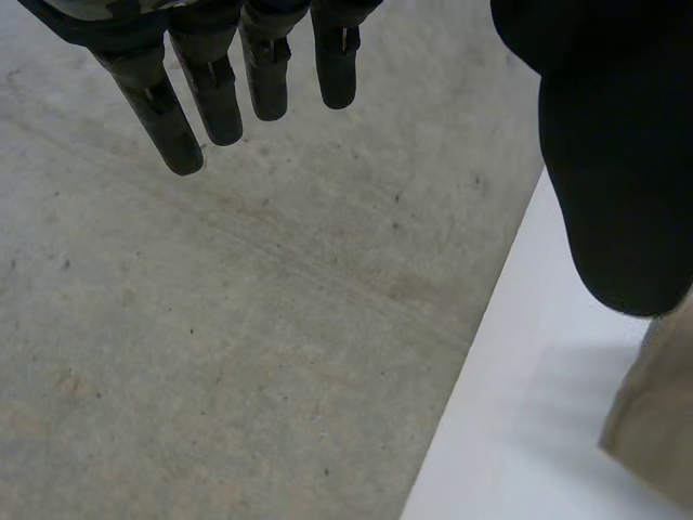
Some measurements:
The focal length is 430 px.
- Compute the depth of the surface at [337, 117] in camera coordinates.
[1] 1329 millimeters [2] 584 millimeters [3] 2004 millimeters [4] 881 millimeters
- 2
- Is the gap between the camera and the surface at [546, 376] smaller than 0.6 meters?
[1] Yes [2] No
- 1
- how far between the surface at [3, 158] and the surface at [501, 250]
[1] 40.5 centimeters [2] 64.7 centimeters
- 2
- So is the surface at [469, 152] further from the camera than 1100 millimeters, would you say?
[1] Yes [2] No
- 2
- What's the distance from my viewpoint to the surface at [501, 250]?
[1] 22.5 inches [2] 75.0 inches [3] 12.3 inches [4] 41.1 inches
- 1
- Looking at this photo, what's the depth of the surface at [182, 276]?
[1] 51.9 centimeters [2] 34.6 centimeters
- 1
